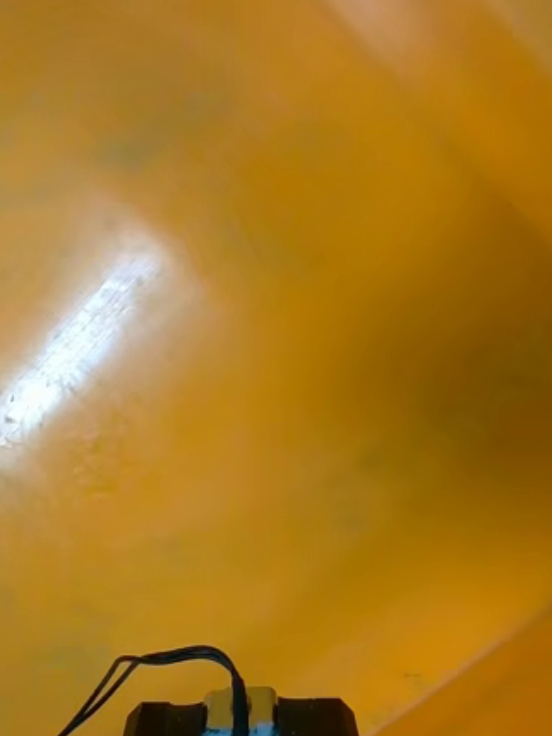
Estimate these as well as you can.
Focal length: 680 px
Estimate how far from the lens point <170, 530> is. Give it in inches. Roughly 7.6 in from the viewpoint.
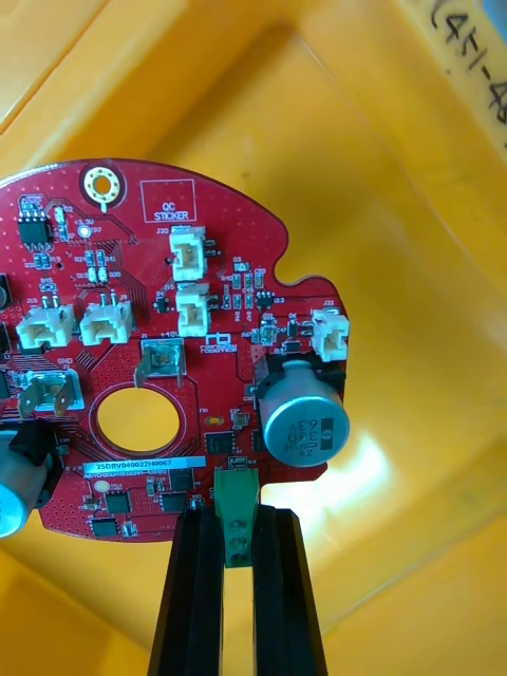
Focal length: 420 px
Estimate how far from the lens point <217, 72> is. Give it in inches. Roughly 6.5 in from the viewpoint.
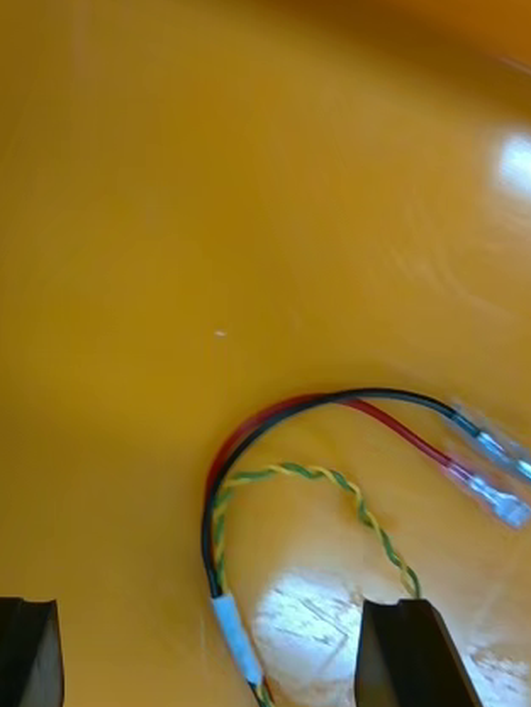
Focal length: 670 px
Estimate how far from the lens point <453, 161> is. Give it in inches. Roughly 4.7 in from the viewpoint.
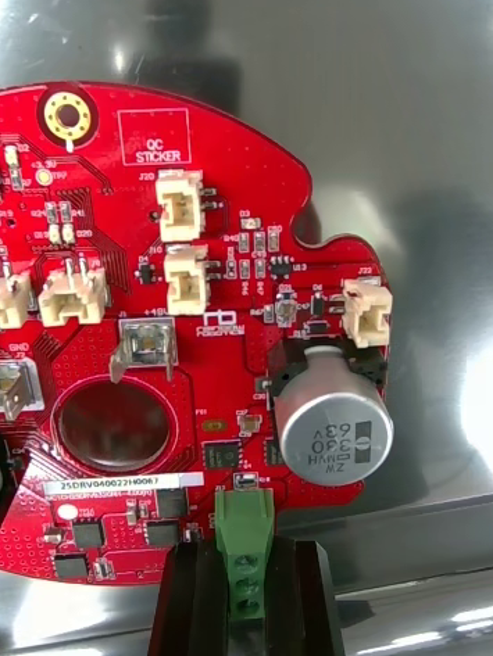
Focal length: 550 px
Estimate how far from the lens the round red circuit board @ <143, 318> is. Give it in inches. Roughly 3.6 in from the viewpoint.
